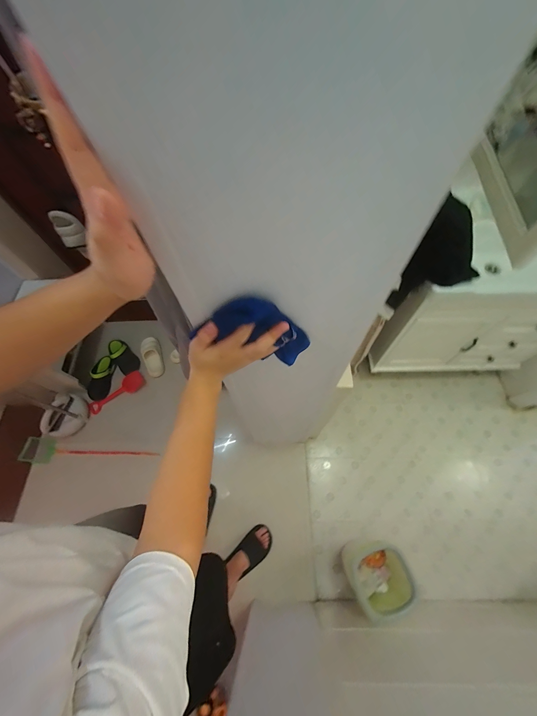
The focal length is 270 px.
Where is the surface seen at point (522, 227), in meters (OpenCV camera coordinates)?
(0.462, -0.237, 0.496)

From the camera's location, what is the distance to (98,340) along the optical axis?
58.01 inches

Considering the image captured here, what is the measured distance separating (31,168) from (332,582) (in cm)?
214.3

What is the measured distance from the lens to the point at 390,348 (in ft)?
4.213

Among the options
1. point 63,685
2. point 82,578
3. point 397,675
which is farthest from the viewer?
point 397,675

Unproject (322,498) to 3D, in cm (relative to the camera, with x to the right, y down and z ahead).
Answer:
(27.1, 70.1, 135.6)

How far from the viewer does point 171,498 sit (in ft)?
1.251

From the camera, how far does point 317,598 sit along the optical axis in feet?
3.727

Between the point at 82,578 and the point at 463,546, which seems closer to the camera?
the point at 82,578

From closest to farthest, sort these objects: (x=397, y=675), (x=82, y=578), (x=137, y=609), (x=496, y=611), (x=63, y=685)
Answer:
(x=63, y=685) → (x=137, y=609) → (x=82, y=578) → (x=397, y=675) → (x=496, y=611)

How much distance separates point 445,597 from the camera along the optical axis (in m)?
1.127

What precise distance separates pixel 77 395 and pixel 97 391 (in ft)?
0.312

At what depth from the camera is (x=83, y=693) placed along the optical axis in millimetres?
200

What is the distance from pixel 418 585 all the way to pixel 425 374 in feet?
3.343

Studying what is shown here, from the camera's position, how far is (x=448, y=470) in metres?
1.410

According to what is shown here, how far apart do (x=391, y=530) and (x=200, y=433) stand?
4.323 ft

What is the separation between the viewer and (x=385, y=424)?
5.165 feet

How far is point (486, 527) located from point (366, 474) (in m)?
0.547

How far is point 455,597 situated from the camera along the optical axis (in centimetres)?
113.0

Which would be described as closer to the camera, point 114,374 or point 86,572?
point 86,572

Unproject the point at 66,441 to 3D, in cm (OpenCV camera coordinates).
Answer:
(-103.6, 42.7, 140.0)

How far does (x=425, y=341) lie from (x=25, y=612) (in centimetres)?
138.9

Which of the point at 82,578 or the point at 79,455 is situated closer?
the point at 82,578
